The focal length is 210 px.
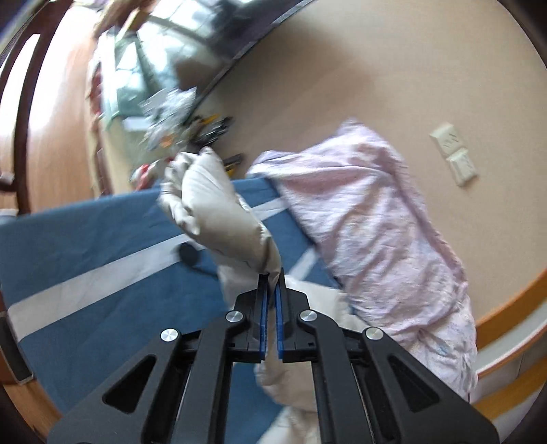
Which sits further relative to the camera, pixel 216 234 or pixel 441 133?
pixel 441 133

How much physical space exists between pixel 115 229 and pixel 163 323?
10.6cm

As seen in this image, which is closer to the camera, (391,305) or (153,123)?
(391,305)

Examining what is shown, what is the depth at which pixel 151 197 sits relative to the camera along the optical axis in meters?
0.224

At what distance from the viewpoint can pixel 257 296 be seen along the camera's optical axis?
9.1 centimetres

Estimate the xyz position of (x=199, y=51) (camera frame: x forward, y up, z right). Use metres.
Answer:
(0.541, 0.619, -0.266)

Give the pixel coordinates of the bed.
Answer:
[85,246]

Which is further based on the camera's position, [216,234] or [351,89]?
[351,89]

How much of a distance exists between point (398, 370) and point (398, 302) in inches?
18.23

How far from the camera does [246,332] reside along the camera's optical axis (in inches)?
2.81

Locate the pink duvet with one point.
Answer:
(375, 232)

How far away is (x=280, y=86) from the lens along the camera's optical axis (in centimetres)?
62.6

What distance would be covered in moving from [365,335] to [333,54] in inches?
29.86

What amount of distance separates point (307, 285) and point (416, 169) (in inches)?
19.04

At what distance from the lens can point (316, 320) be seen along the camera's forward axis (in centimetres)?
7.2

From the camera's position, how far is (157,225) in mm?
214

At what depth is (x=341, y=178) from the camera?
1.454 ft

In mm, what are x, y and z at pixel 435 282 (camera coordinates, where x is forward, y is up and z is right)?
(414, -158, 425)

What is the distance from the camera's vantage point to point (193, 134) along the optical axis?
0.720 metres
